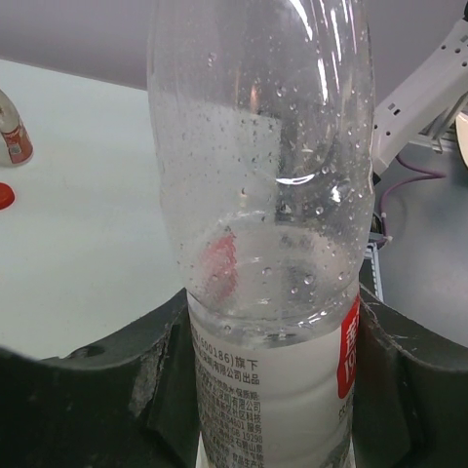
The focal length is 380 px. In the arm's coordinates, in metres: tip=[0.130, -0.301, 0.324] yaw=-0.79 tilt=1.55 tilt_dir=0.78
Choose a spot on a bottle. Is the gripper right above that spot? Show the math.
Bottle: pixel (261, 83)
Going straight down, the gripper lands at: (276, 282)
Offset right in the image ~ -0.020 m
Offset up in the image ~ -0.006 m, after correcting for the viewing angle (in raw pixels, the point is above the landing spot)
Image right, in the arm's axes = (cos(yaw), sin(yaw)) = (cos(-0.79), sin(-0.79)) = (0.704, -0.710)
Image up, in the arm's axes = (-sin(yaw), cos(yaw)) = (0.710, 0.704)
Move = offset right * image right + offset up * image up = -0.020 * (0.704, -0.710) + (-0.006) * (0.710, 0.704) = (-0.018, 0.010) m
Goal = tip + move = (0.130, -0.301) + (-0.018, 0.010) = (0.112, -0.291) m
Length of the move = sqrt((-0.018)**2 + 0.010**2) = 0.021 m
Lined up (within 0.02 m)? 0.021 >= 0.02, so no
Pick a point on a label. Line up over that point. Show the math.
Label: pixel (276, 405)
Going straight down, the gripper lands at: (276, 282)
Offset right in the image ~ -0.007 m
Offset up in the image ~ -0.055 m
Image right, in the arm's axes = (cos(yaw), sin(yaw)) = (cos(-0.79), sin(-0.79)) = (0.704, -0.710)
Image up, in the arm's axes = (-sin(yaw), cos(yaw)) = (0.710, 0.704)
Move = offset right * image right + offset up * image up = -0.007 * (0.704, -0.710) + (-0.055) * (0.710, 0.704) = (-0.044, -0.034) m
Goal = tip + move = (0.130, -0.301) + (-0.044, -0.034) = (0.086, -0.335) m
Length of the move = sqrt((-0.044)**2 + (-0.034)**2) = 0.056 m
Lined up to begin with (within 0.02 m)? 0.056 >= 0.02, so no
